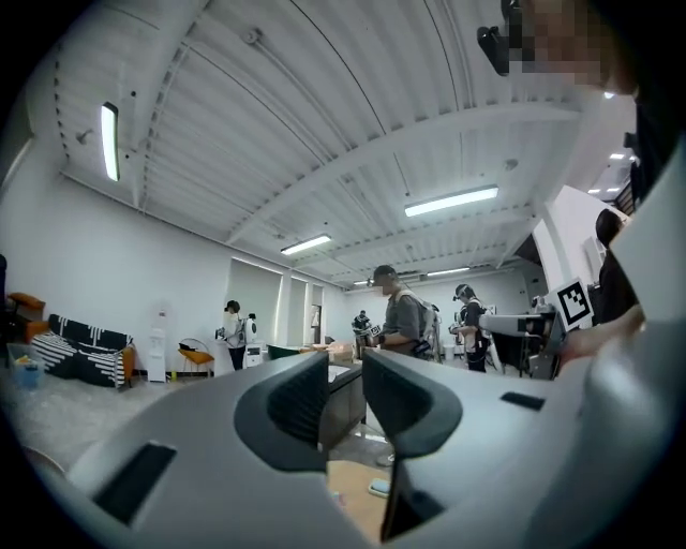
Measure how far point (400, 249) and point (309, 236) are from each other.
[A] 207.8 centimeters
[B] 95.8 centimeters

[A]

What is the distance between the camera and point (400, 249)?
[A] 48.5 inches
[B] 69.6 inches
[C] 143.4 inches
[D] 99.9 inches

[C]

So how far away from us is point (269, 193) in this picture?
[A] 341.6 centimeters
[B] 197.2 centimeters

[B]

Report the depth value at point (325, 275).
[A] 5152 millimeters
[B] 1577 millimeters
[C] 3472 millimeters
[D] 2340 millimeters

[A]

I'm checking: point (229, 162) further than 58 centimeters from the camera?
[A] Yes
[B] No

[A]

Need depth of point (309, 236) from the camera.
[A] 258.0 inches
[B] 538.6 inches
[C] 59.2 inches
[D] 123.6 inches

[D]

